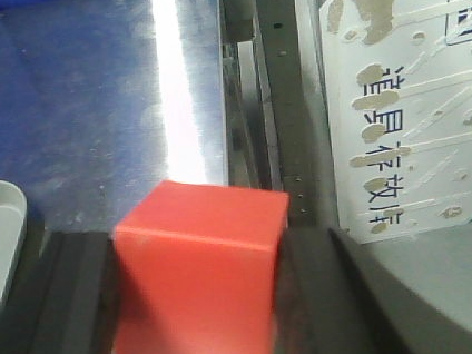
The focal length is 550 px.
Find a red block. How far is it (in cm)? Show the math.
Location: (196, 287)
Edge pixels: (120, 278), (274, 294)
Size in pixels = √((274 − 120)² + (294 − 278)²) = 155 px
Physical size ≈ 3.1 cm
Distance = focal length × physical size / size in pixels = 550 × 3.1 / 155 = 11.0 cm
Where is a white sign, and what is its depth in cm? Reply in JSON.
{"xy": [430, 82], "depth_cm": 83.5}
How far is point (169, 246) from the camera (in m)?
0.106
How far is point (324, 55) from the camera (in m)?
0.789
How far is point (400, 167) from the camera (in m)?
0.961
